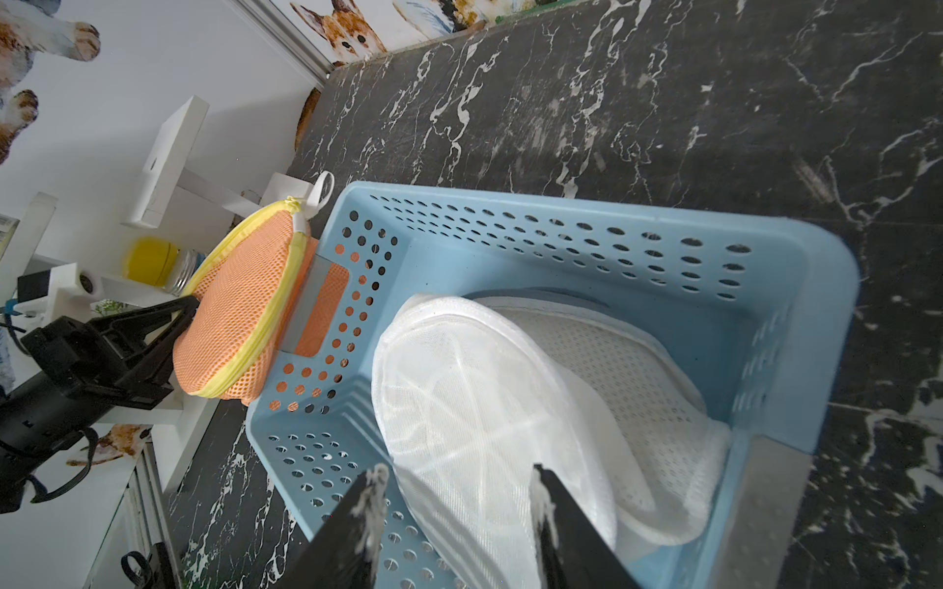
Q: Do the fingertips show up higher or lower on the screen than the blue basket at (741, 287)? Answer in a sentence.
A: In the picture, the fingertips appear lower than the blue basket at (741, 287).
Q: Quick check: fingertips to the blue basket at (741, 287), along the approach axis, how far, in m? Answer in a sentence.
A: Projected onto the approach axis, the distance from the fingertips to the blue basket comes to 0.076 m.
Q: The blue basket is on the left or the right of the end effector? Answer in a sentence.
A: To grasp the blue basket, the jaws have to slide right.
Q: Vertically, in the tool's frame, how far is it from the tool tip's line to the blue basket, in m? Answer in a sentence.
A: On the wrist cam picture, the blue basket is away from where the fingers aim, vertically, by 0.025 m up.
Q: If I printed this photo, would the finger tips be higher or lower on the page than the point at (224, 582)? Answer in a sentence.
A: In the photo, the finger tips appear higher than the point at (224, 582).
